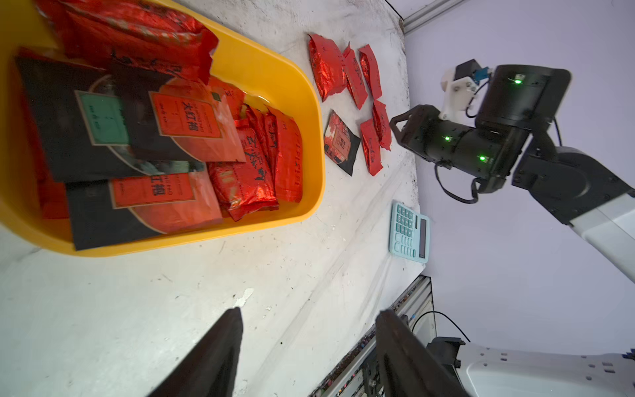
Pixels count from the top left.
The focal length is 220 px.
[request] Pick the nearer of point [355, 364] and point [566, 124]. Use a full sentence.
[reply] Looking at point [355, 364] and point [566, 124], the camera sits closer to point [355, 364].
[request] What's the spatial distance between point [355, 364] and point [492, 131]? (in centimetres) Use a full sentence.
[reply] Point [355, 364] and point [492, 131] sit about 40.1 cm from each other.
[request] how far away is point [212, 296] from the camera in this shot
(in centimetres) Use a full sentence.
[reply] Seen from the camera, point [212, 296] lies at a depth of 23.5 cm.
